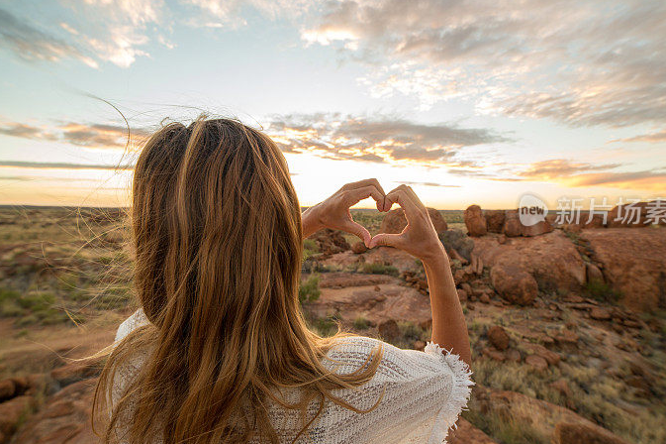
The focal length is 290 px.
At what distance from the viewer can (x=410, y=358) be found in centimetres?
106

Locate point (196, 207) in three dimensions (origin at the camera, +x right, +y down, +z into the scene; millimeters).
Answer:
(-419, -45, 911)

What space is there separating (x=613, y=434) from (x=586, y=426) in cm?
36

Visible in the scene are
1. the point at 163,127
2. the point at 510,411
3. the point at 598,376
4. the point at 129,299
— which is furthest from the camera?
the point at 598,376

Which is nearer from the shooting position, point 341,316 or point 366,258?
point 341,316

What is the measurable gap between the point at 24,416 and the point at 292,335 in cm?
443

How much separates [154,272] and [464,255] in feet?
40.9

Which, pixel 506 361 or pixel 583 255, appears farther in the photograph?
pixel 583 255

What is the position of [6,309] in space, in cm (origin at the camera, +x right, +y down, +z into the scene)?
(-656, 176, 616)

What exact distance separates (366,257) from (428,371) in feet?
40.6

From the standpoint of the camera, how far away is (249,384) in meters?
0.87

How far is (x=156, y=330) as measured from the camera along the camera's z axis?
3.38 feet

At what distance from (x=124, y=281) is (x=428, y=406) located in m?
1.33

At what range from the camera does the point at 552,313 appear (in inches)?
279

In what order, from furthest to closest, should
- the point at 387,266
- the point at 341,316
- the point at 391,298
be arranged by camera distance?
the point at 387,266, the point at 391,298, the point at 341,316

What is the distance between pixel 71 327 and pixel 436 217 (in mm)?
13464

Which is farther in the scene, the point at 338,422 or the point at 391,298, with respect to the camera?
the point at 391,298

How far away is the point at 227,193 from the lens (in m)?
0.89

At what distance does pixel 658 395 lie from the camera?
4.16 meters

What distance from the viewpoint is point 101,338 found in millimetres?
6029

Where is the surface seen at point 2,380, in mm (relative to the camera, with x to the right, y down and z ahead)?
(-4083, 1952, 3824)

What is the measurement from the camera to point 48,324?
5911 mm

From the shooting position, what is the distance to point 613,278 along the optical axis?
812 centimetres
